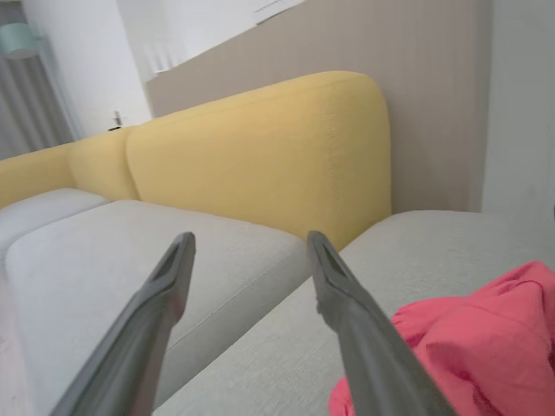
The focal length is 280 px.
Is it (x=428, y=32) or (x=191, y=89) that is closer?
(x=428, y=32)

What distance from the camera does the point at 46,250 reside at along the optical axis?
785mm

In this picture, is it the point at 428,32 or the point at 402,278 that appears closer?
the point at 402,278

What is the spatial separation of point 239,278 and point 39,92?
335.9 centimetres

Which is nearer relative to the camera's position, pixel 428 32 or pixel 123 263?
pixel 123 263

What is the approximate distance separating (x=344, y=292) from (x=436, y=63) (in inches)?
31.50

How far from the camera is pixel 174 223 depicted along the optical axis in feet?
2.652

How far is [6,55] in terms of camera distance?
2122 millimetres

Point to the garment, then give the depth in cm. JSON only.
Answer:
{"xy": [504, 334], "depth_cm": 16.2}

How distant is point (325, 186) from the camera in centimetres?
64.1

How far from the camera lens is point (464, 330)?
0.168 meters

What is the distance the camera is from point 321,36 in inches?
33.38

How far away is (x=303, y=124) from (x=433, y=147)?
1.217ft

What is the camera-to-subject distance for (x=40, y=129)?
8.641 feet

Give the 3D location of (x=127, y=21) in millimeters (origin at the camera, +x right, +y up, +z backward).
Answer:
(-797, 1003, -1450)

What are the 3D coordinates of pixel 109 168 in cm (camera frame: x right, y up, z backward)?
(-90.9, 21.7, -145.9)

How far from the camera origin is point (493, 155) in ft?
2.961

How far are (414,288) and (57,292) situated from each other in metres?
0.673
